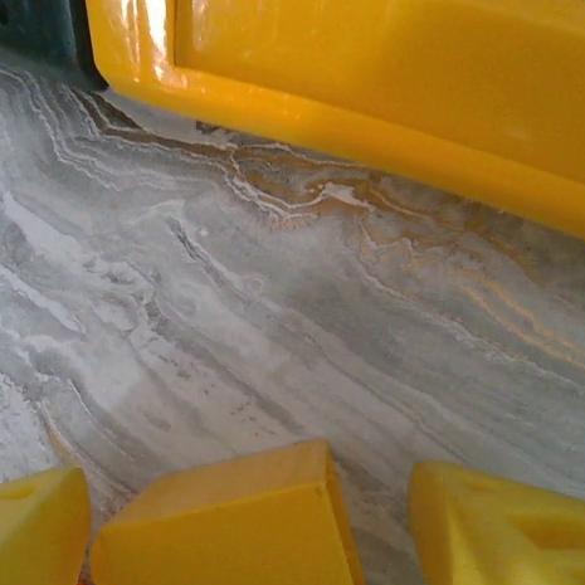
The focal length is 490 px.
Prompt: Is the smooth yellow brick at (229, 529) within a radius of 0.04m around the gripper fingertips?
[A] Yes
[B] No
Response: [A] Yes

